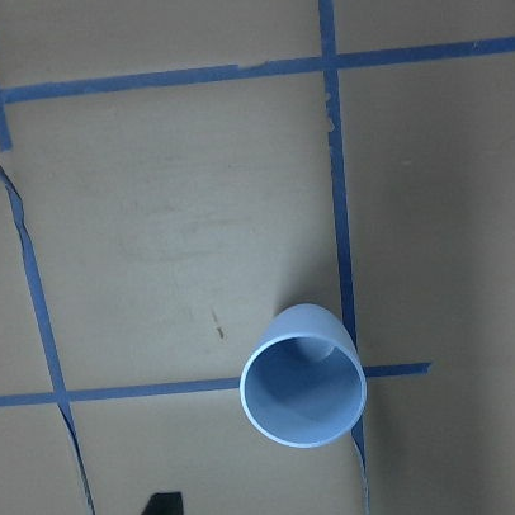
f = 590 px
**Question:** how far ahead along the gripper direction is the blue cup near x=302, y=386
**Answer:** 28 centimetres

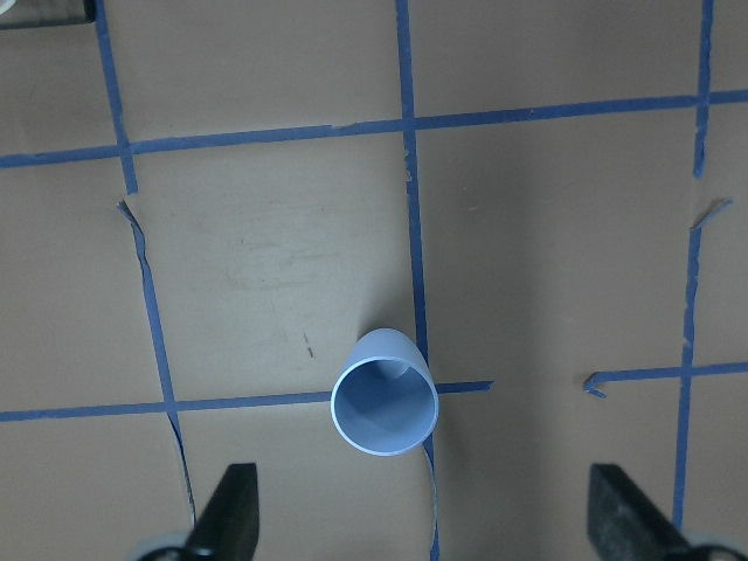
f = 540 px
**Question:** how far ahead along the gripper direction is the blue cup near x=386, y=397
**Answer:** 31 centimetres

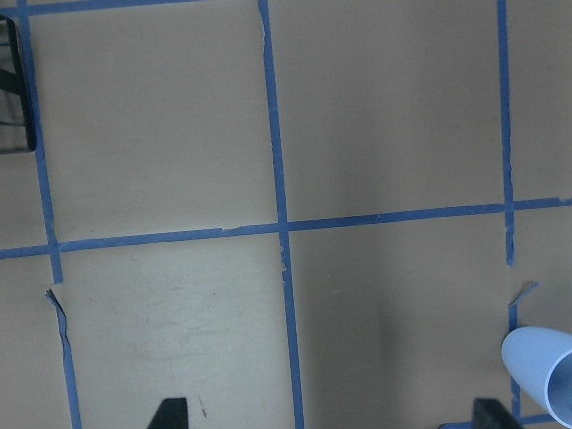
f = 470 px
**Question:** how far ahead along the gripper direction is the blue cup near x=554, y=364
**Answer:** 24 centimetres

